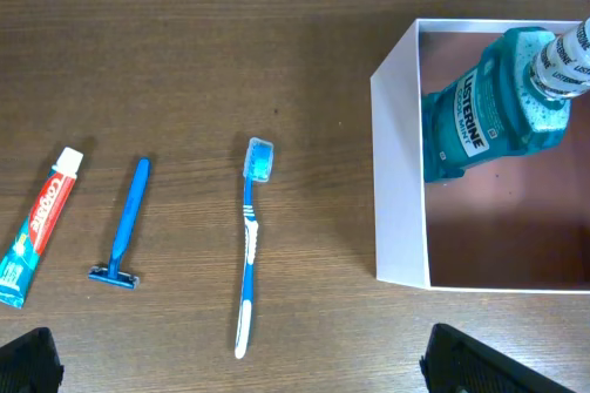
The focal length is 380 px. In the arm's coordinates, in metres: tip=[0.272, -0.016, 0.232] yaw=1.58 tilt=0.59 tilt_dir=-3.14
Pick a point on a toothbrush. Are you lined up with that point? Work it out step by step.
Toothbrush: at (258, 163)
Going straight down, the gripper lands at: (242, 288)
Gap right in the picture: about 0.013 m
Gap up in the picture: about 0.108 m
Picture right, in the arm's axes = (cos(yaw), sin(yaw)) = (cos(1.58), sin(1.58)) = (-0.009, 1.000)
Picture up, in the arm's axes = (-sin(yaw), cos(yaw)) = (-1.000, -0.009)
Move = gap right * picture right + gap up * picture up = 0.013 * (-0.009, 1.000) + 0.108 * (-1.000, -0.009) = (-0.108, 0.012) m
New position = tip + move = (0.272, -0.016) + (-0.108, 0.012) = (0.164, -0.004) m
Distance to move = sqrt((-0.108)^2 + 0.012^2) = 0.109 m
Lined up (within 0.02 m)? 0.109 >= 0.02, so no
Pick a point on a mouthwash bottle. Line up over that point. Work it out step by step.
Mouthwash bottle: at (495, 116)
Going straight down, the gripper lands at: (242, 288)
Gap right in the picture: about 0.156 m
Gap up in the picture: about 0.113 m
Picture right, in the arm's axes = (cos(yaw), sin(yaw)) = (cos(1.58), sin(1.58)) = (-0.009, 1.000)
Picture up, in the arm's axes = (-sin(yaw), cos(yaw)) = (-1.000, -0.009)
Move = gap right * picture right + gap up * picture up = 0.156 * (-0.009, 1.000) + 0.113 * (-1.000, -0.009) = (-0.114, 0.155) m
New position = tip + move = (0.272, -0.016) + (-0.114, 0.155) = (0.158, 0.139) m
Distance to move = sqrt((-0.114)^2 + 0.155^2) = 0.192 m
Lined up already (within 0.02 m)? 0.192 >= 0.02, so no
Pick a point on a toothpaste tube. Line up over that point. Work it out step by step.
Toothpaste tube: at (7, 286)
Going straight down, the gripper lands at: (242, 288)
Gap right in the picture: about -0.198 m
Gap up in the picture: about 0.001 m
Picture right, in the arm's axes = (cos(yaw), sin(yaw)) = (cos(1.58), sin(1.58)) = (-0.009, 1.000)
Picture up, in the arm's axes = (-sin(yaw), cos(yaw)) = (-1.000, -0.009)
Move = gap right * picture right + gap up * picture up = -0.198 * (-0.009, 1.000) + 0.001 * (-1.000, -0.009) = (0.001, -0.198) m
New position = tip + move = (0.272, -0.016) + (0.001, -0.198) = (0.273, -0.214) m
Distance to move = sqrt(0.001^2 + (-0.198)^2) = 0.198 m
Lined up already (within 0.02 m)? 0.198 >= 0.02, so no
